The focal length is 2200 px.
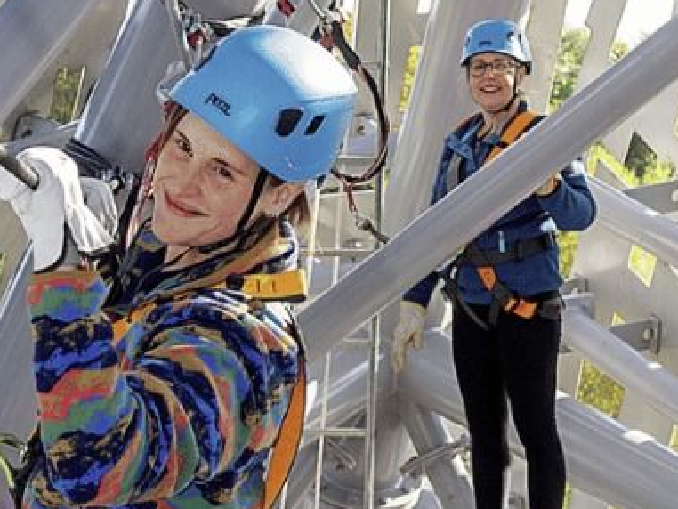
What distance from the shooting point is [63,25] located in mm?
5203

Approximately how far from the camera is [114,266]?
11.1 feet

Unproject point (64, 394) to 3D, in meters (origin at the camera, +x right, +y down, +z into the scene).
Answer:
(-0.37, 0.19, 2.92)

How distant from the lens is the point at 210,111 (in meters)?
3.34

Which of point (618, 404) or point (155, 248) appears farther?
point (618, 404)

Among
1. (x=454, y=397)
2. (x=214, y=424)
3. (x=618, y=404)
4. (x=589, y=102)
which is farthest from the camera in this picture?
(x=618, y=404)

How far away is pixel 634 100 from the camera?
600 centimetres

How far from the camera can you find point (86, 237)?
3.20m

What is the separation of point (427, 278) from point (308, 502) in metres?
3.25

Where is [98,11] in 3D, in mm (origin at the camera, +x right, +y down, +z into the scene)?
(-1133, -1148, 10350)

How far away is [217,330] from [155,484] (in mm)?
269

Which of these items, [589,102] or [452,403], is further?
[452,403]

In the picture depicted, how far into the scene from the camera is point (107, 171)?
5973 millimetres

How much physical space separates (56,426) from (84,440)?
0.04 metres

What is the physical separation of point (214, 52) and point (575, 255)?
11918mm

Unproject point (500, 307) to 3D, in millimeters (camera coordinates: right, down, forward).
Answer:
(456, 149, 6256)

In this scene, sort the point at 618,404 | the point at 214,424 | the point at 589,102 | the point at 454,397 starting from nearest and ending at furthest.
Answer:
1. the point at 214,424
2. the point at 589,102
3. the point at 454,397
4. the point at 618,404

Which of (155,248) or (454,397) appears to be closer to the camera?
(155,248)

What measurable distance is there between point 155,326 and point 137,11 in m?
3.13

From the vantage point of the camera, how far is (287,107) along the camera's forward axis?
337 centimetres

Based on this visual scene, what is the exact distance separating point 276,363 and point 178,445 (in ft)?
0.89

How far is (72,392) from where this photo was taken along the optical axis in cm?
292

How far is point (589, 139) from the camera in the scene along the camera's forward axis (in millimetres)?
5938
